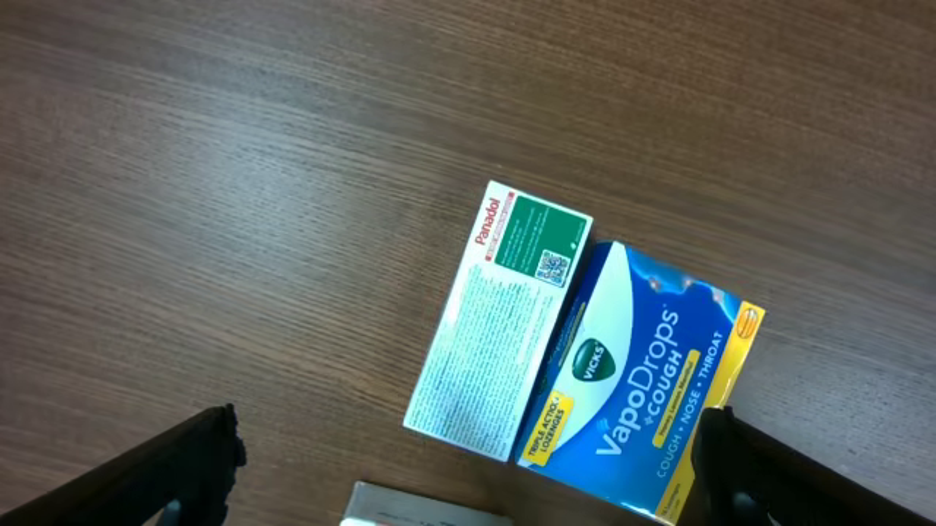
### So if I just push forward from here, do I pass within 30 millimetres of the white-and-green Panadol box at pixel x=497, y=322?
no

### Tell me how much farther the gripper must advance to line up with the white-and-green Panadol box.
The white-and-green Panadol box is 112 millimetres ahead.

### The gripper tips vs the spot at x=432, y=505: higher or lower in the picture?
The gripper tips are higher in the picture.

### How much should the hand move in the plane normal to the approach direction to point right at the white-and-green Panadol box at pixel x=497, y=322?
Move 14 millimetres right and 46 millimetres down.

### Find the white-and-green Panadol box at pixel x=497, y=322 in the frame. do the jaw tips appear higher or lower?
In the frame, the jaw tips appear lower than the white-and-green Panadol box at pixel x=497, y=322.

